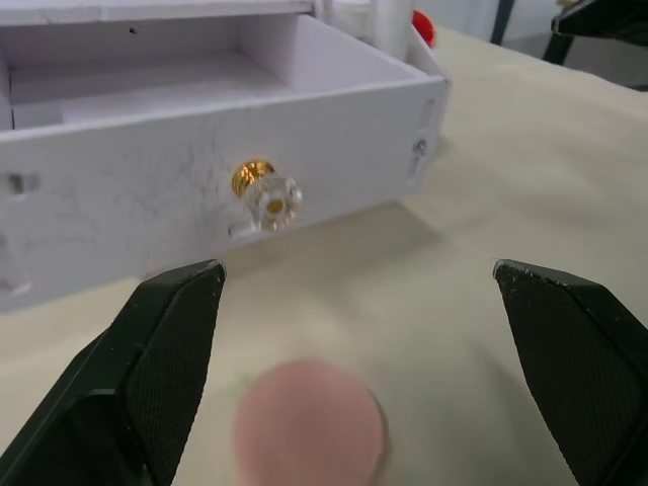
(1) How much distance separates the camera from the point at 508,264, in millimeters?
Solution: 97
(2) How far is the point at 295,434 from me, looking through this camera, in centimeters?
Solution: 14.4
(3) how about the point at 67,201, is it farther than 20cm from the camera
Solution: No.
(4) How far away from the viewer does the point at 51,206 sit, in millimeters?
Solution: 101
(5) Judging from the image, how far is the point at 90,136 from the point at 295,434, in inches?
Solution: 4.6
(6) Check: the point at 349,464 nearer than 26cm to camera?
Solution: Yes.
